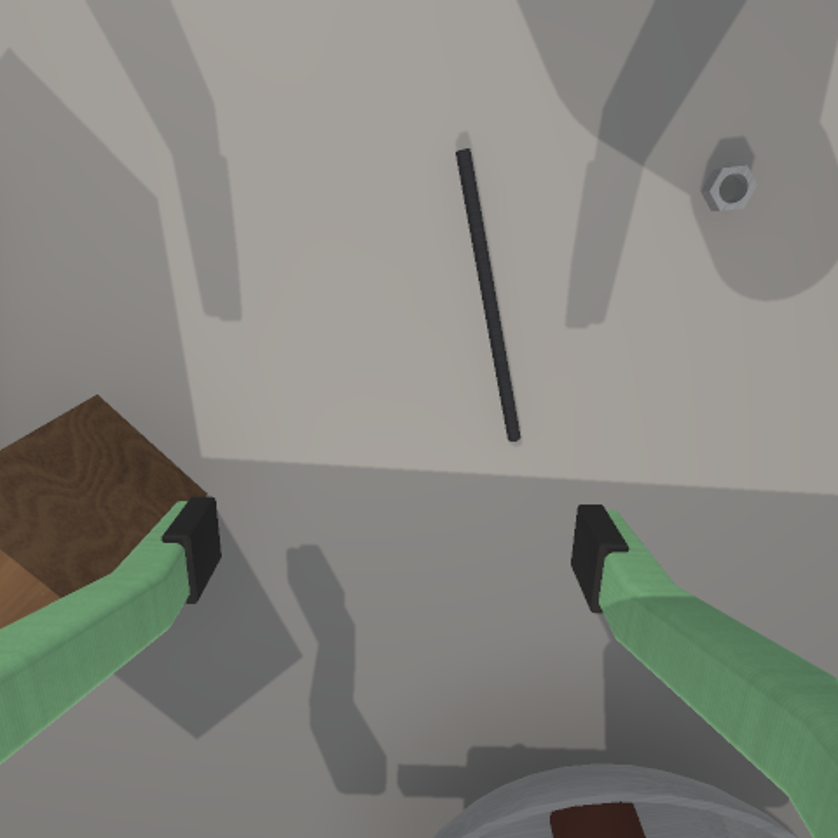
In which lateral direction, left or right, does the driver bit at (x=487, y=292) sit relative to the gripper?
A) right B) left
A
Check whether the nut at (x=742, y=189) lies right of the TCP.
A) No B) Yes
B
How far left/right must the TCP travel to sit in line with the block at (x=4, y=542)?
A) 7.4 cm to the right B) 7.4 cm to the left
B
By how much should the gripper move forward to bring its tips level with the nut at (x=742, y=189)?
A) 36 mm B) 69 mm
A
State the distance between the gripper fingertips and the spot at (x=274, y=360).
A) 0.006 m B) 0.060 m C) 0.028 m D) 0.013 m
B
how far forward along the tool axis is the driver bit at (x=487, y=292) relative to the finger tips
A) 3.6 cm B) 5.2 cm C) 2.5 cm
A
